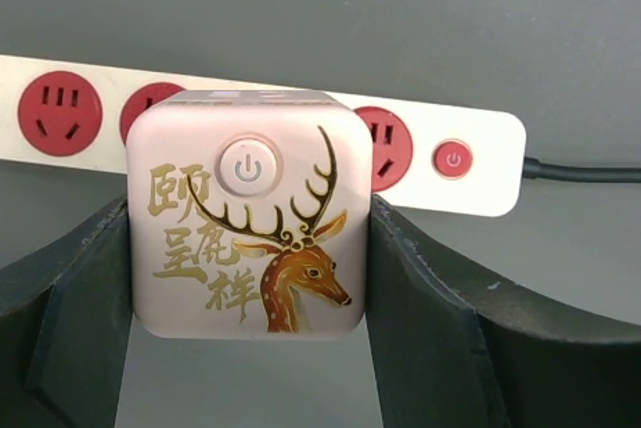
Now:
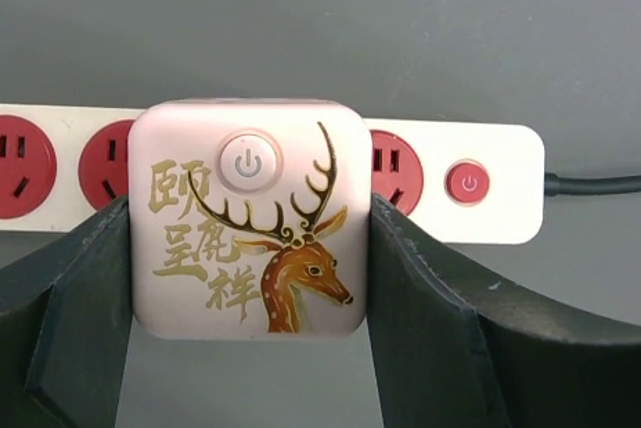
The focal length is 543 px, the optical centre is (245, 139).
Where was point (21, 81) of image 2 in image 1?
[78, 43]
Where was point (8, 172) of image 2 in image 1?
[63, 118]
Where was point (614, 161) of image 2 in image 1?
[598, 154]
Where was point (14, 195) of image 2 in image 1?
[67, 138]
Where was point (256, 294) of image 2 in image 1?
moved
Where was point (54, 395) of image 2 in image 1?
on the gripper
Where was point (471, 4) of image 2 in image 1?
[478, 1]
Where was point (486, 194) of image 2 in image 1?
[468, 171]
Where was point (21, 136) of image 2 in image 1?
[75, 89]
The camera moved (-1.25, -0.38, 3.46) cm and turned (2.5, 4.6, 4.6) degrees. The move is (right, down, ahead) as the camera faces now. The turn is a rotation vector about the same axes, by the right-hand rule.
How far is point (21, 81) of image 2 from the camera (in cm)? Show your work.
In image 1: (78, 43)
Lens distortion: small
Without the rotation = (78, 43) rotated by (-2.5, -4.6, -4.6) degrees = (24, 81)
Disparity in x = 24 − 21 = 3 px, too small to triangulate
Depth by eye ≈ 21.7 cm
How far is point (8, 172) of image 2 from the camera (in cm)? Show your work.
In image 1: (63, 118)
Lens distortion: small
Without the rotation = (63, 118) rotated by (-2.5, -4.6, -4.6) degrees = (13, 158)
Disparity in y = 158 − 172 = -14 px
Pixels from centre = 158 − 139 = 19 px
Depth = (focal length × move down − pixels from centre × move ahead) ÷ disparity = (543 × (-0.38) − 19 × 3.46) ÷ (-14) = (-206.34 − 65.74) ÷ (-14) = -272.08 ÷ (-14) = 19.4 cm
